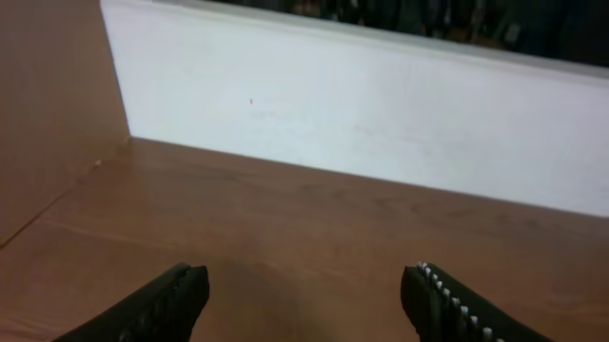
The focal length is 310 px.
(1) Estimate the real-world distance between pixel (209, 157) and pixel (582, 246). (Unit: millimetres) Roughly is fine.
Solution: about 991 mm
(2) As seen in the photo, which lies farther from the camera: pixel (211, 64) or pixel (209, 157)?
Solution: pixel (209, 157)
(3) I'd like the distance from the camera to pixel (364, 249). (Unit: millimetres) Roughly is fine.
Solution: about 672 mm
